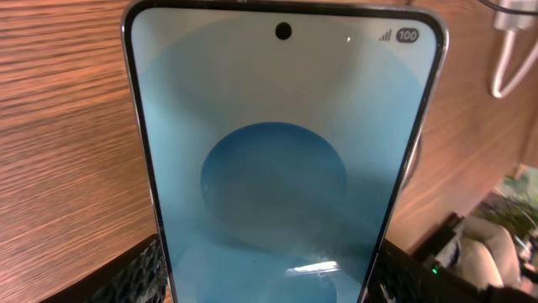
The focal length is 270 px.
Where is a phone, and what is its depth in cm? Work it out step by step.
Location: (282, 87)
Edges: (144, 151), (411, 151)
Size in the image = 411 - 144 = 267 px
Real size ≈ 6.8 cm
Depth = focal length × real size / size in the image = 270 × 6.8 / 267 = 6.9 cm
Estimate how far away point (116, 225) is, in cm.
13.9
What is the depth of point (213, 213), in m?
0.078
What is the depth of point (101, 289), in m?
0.061
